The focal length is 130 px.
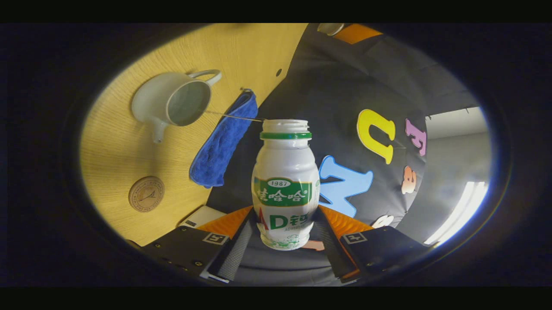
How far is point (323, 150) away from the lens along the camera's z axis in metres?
0.528

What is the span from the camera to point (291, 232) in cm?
11.3

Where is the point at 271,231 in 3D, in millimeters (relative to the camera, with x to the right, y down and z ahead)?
(-5, 75, 114)

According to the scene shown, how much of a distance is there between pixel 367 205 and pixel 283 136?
69.3cm

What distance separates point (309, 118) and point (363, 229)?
0.540m

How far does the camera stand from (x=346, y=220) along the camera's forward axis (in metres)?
0.096

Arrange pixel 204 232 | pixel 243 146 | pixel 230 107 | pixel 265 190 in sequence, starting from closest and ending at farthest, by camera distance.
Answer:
pixel 204 232 < pixel 265 190 < pixel 230 107 < pixel 243 146

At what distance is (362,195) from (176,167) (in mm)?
729

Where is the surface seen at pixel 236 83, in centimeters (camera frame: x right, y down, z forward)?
(-11.2, -26.0, 27.8)

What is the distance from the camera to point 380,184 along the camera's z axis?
0.490 metres

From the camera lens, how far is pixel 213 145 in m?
0.336

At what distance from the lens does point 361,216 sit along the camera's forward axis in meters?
0.529

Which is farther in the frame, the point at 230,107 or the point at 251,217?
the point at 230,107

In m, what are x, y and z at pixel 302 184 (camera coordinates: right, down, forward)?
(0.020, 0.017, 0.098)

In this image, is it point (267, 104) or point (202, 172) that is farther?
point (267, 104)

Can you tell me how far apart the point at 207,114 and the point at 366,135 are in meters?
0.664

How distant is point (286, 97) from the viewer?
0.523 meters

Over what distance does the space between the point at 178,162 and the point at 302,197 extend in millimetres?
265

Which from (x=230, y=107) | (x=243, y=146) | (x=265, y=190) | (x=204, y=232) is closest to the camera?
(x=204, y=232)

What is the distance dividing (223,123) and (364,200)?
0.710 meters

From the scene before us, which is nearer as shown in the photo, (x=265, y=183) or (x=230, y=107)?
(x=265, y=183)

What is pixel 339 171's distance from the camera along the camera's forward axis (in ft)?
1.707

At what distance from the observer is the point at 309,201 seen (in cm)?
10.6
